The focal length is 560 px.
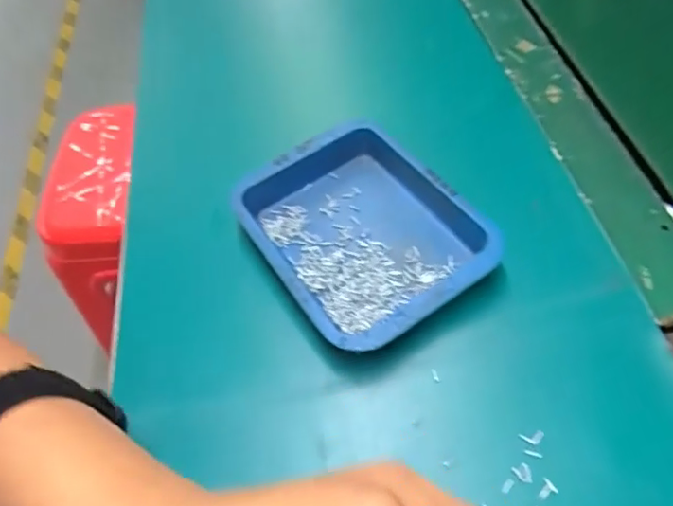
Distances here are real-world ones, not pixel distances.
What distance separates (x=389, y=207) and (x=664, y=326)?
0.17 m

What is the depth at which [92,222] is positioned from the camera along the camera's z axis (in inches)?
30.28

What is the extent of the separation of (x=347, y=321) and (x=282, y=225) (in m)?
0.09

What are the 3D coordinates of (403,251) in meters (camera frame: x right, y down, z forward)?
(0.042, -0.001, 0.344)

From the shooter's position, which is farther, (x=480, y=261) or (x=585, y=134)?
(x=585, y=134)

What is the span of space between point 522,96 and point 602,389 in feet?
0.76

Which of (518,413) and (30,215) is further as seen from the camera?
(30,215)

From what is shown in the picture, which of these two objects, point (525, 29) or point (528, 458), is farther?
point (525, 29)

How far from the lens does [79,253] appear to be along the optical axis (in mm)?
779

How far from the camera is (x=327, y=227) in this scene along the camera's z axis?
1.216ft

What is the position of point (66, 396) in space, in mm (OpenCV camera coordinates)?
(-109, 58, 233)

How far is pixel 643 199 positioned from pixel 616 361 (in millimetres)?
123

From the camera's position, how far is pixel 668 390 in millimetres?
280

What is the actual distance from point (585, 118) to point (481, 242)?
0.15 metres

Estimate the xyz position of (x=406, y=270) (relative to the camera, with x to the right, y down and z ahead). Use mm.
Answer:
(43, 11, 339)

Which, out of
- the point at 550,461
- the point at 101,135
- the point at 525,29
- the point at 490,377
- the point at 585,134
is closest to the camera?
the point at 550,461

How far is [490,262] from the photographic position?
0.31m

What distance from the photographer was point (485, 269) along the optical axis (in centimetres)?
31.2

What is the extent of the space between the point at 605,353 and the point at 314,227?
7.49 inches

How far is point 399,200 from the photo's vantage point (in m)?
0.36

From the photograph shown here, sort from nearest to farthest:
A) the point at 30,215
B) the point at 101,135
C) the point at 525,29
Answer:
the point at 525,29, the point at 101,135, the point at 30,215

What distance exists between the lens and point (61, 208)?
0.79m

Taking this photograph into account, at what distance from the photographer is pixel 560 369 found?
29.5cm
